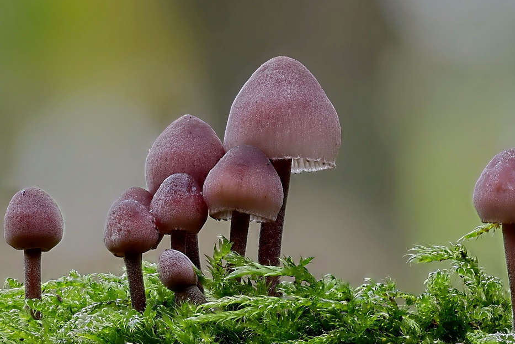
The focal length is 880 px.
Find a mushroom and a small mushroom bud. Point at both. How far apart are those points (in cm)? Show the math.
Mushroom: at (283, 132), depth: about 15.4 cm
Small mushroom bud: at (513, 210), depth: about 14.7 cm
Offset across the image: about 4.1 cm
Depth offset = 15.4 - 14.7 = 0.7 cm
Distance = sqrt(offset across the image^2 + depth offset^2) = sqrt(4.1^2 + 0.7^2) = 4.2 cm
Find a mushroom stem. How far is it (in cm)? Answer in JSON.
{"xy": [275, 228], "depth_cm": 16.2}
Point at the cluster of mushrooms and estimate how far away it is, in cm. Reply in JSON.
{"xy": [193, 188], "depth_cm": 15.4}
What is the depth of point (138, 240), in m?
0.147
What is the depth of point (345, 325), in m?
0.142
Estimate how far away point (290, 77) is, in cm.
15.9
